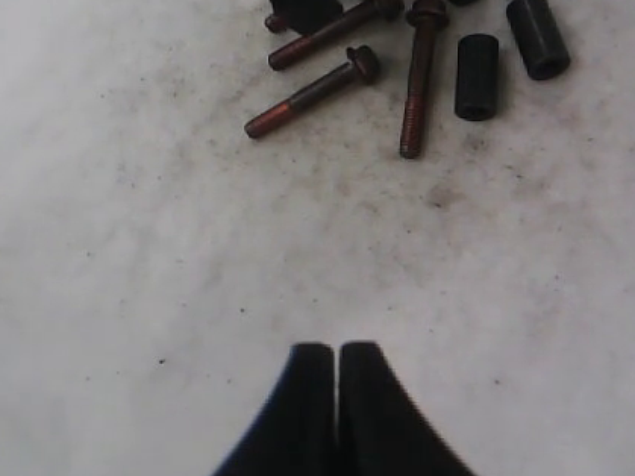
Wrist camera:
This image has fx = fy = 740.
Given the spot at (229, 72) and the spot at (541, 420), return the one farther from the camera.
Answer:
the spot at (229, 72)
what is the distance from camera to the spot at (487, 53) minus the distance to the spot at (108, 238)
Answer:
around -8.3 centimetres
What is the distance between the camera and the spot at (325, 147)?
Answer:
around 35.2 centimetres
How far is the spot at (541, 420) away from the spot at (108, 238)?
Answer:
around 23.5 centimetres
